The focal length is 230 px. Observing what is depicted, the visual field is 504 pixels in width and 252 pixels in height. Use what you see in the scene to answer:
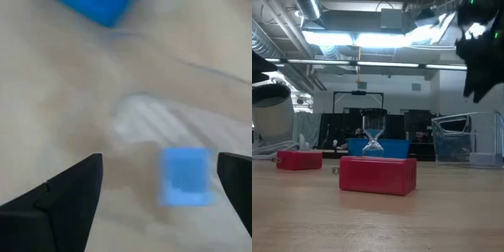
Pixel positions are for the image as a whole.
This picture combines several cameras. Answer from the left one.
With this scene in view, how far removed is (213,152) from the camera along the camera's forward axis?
24.4 centimetres

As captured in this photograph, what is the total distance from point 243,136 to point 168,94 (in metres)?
0.095

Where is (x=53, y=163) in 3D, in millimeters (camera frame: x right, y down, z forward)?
(-82, 43, 267)

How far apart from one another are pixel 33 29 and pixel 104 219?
0.798 ft

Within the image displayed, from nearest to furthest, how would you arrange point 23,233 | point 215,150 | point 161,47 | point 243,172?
point 23,233
point 243,172
point 215,150
point 161,47

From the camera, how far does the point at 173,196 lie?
22.4cm

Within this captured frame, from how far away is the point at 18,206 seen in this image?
6.2cm

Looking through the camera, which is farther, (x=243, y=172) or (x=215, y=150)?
(x=215, y=150)

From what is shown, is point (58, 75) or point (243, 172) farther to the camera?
point (58, 75)

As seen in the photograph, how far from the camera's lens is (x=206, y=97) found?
0.837 ft

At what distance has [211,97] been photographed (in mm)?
255

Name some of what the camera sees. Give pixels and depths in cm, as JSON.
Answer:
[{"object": "small flat light-blue block", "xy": [185, 177], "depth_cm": 22.6}]

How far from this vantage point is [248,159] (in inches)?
3.31

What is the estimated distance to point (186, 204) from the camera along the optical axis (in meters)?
0.221

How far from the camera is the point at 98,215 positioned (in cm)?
25.5

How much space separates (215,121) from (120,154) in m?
0.115

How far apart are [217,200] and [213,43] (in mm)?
180

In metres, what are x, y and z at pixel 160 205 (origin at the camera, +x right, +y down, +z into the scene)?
(0.038, 0.087, 0.248)
